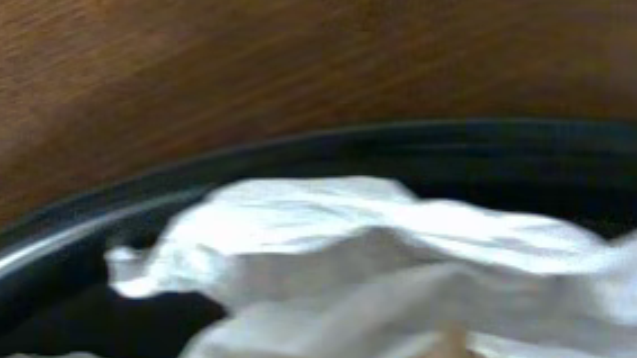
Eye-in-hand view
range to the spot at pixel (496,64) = 0.13 meters
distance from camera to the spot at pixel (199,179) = 0.12 meters
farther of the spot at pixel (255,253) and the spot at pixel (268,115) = the spot at pixel (268,115)
